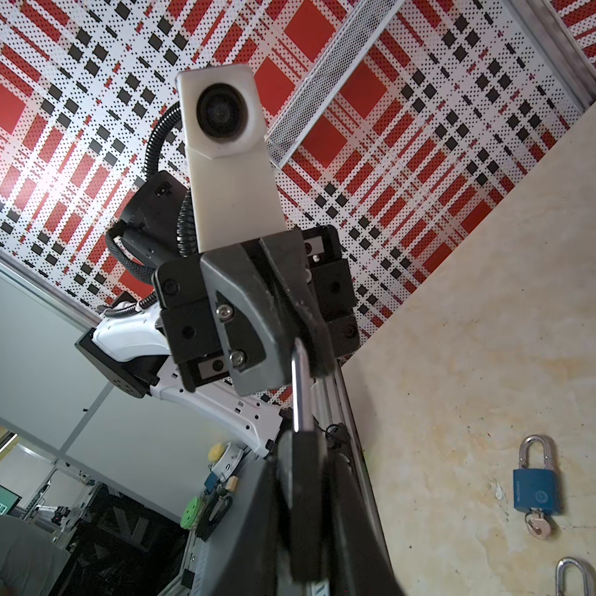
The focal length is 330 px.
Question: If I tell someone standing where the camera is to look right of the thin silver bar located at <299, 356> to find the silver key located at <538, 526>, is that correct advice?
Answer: Yes

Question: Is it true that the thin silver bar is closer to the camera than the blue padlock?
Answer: Yes

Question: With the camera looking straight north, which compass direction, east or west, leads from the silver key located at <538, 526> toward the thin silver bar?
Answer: West

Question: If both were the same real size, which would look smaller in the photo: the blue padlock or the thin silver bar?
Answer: The blue padlock

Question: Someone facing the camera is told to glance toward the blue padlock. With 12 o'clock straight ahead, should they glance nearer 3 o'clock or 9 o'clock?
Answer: 9 o'clock

